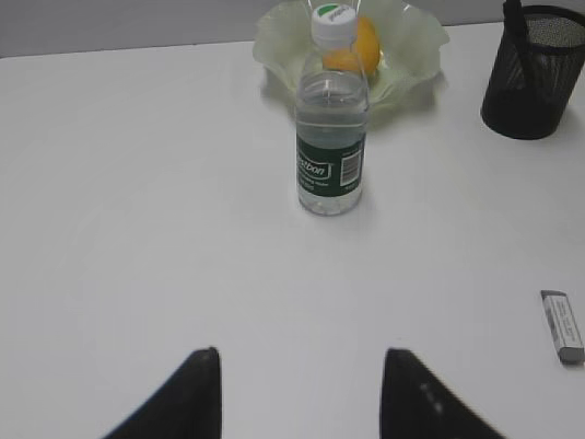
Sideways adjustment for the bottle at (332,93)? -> Close to 2.9cm right.
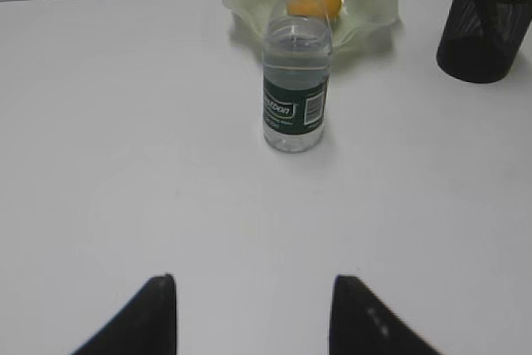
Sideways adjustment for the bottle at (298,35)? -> Close to 4.1cm right.
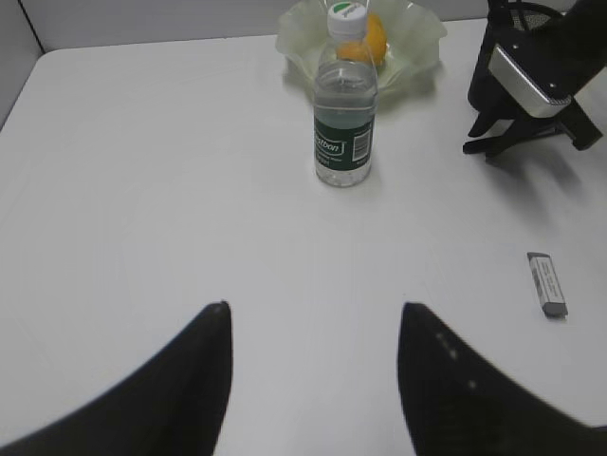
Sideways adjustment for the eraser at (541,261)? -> Close to 20.0cm right.
